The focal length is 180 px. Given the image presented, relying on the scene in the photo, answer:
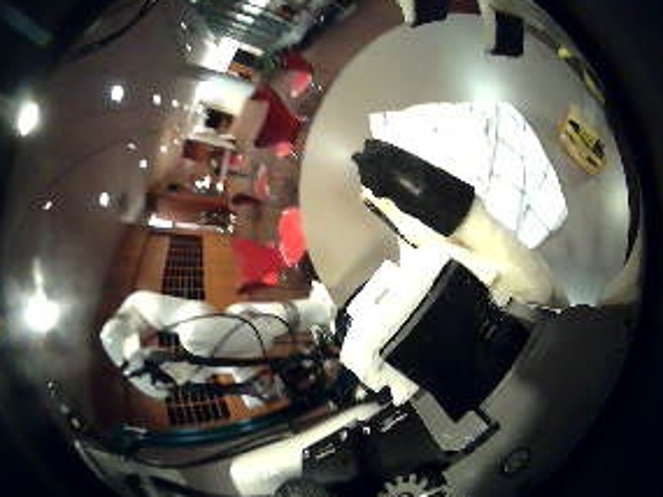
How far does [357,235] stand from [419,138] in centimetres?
25.3

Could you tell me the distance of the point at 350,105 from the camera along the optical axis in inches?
17.99

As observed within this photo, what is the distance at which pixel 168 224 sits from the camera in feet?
11.453

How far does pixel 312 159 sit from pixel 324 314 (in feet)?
1.758

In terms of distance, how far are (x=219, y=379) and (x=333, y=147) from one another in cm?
311.3

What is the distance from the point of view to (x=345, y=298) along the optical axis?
443 mm

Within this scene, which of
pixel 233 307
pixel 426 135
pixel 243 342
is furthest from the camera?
pixel 233 307

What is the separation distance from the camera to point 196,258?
10.425 ft

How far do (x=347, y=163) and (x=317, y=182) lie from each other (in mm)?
136

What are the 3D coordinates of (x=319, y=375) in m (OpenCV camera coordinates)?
(-0.037, 0.450, 0.548)

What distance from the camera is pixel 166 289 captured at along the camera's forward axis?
7.639ft

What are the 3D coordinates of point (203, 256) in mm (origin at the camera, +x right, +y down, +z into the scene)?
(-2779, 190, 3323)

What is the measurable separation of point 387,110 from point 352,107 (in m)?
0.143

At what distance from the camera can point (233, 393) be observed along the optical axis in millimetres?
255

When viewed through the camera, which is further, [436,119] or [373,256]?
[373,256]

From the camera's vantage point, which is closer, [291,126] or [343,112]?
[343,112]

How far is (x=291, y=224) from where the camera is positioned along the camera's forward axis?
1306mm

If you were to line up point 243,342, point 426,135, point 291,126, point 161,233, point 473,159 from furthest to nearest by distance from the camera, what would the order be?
point 161,233, point 291,126, point 243,342, point 426,135, point 473,159

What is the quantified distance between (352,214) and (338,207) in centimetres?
5.8

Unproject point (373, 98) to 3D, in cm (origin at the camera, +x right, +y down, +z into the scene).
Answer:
(12.1, -41.4, 39.0)

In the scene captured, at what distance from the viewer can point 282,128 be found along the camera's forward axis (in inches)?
49.69

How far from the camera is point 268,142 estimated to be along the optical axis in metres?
1.237

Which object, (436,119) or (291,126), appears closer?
(436,119)
